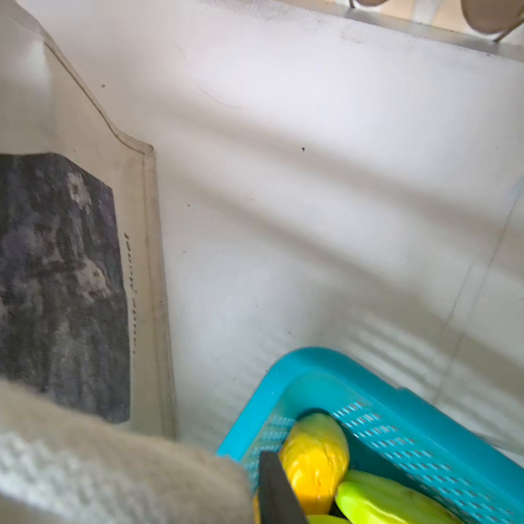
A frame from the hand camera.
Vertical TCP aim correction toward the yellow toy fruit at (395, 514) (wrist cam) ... down
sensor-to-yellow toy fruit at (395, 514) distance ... 20 centimetres
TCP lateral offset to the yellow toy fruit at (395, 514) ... right by 10 centimetres
